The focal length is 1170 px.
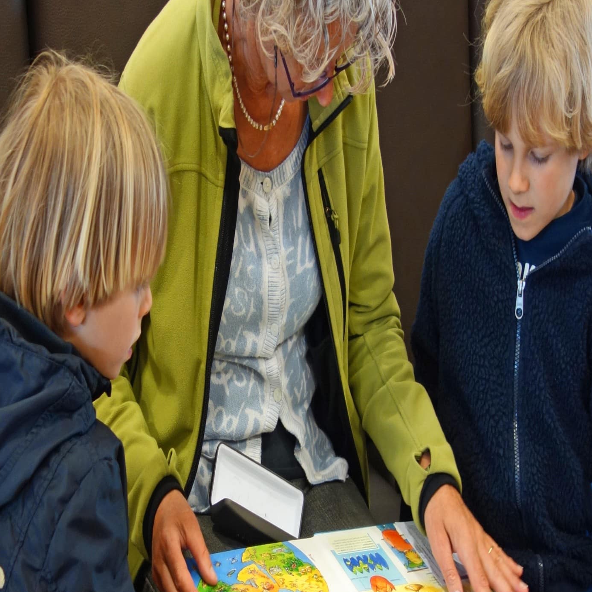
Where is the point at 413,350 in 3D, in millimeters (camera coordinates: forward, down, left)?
(1530, 71, -151)

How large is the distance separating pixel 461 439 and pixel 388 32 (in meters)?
0.48

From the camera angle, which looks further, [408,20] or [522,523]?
[408,20]

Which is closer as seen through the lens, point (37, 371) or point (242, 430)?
point (37, 371)

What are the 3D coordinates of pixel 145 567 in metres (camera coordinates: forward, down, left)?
(1.32, 0.31, 0.17)

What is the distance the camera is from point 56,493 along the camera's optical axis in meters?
0.97

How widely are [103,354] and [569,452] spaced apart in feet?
1.79

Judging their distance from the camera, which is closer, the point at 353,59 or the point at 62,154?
the point at 62,154

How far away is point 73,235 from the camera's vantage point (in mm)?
1010

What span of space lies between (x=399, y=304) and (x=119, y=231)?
2.67ft

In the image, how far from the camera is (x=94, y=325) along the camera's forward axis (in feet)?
3.48

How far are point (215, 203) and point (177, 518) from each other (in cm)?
36

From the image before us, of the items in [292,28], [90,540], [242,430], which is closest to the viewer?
[90,540]

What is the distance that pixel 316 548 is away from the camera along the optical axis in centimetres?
127

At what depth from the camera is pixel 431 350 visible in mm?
1496

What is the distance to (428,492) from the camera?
134 cm

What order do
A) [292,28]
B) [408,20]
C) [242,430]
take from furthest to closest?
[408,20] → [242,430] → [292,28]

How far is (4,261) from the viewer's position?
103cm

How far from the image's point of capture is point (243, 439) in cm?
141

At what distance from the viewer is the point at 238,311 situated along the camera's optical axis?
1.39 meters

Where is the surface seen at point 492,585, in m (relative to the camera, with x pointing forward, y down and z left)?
(1.26, 0.31, -0.21)

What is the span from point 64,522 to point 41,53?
526 millimetres

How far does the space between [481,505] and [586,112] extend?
0.49m
